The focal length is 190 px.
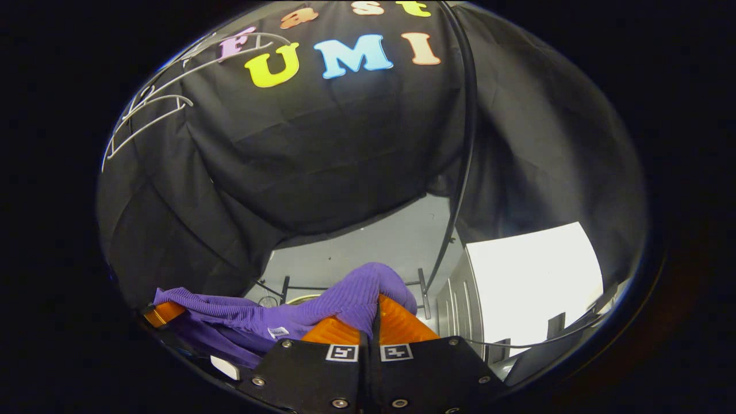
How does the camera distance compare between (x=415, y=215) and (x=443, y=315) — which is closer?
(x=443, y=315)

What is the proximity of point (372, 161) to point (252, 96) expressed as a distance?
0.830 meters

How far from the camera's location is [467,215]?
3.760 feet

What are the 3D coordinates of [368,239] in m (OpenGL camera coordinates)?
(-0.008, -0.230, -1.320)

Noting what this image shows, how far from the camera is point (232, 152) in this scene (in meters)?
0.770

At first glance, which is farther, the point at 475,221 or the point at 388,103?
the point at 475,221

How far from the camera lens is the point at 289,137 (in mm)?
831

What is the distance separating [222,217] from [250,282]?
1.995 feet

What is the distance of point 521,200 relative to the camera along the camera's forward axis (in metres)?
0.622

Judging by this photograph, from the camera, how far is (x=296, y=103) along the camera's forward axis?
2.364 feet

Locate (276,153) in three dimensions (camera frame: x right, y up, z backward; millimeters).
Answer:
(-505, 360, -870)

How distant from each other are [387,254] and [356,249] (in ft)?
0.720

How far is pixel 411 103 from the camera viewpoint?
0.826 m

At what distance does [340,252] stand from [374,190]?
1.799 feet

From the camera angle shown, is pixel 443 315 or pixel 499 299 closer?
pixel 499 299

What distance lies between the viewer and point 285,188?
104.2 cm

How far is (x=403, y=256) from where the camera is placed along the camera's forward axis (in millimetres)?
1180
